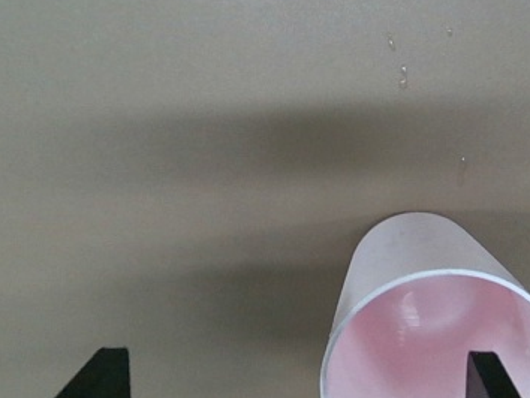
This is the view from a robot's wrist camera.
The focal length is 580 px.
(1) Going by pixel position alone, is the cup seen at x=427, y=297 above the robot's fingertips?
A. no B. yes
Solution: B
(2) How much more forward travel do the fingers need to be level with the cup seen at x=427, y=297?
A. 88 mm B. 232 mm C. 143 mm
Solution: A
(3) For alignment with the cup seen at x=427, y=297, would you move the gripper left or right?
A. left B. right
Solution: B
